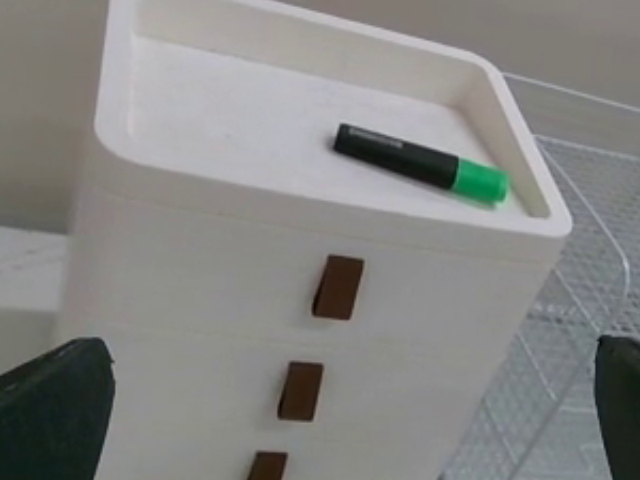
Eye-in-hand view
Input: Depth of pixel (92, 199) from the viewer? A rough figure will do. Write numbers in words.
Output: forty-one centimetres
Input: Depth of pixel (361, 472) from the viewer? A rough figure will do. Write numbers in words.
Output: fifty-four centimetres
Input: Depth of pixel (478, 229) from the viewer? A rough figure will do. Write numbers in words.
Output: forty-four centimetres
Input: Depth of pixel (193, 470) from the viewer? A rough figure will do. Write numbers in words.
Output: fifty-one centimetres
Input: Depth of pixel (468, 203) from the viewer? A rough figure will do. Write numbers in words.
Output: forty-eight centimetres
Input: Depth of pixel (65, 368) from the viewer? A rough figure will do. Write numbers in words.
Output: thirteen centimetres
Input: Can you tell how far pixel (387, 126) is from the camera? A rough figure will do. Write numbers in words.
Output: fifty-four centimetres
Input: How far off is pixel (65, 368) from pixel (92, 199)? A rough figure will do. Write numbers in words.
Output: twenty-nine centimetres
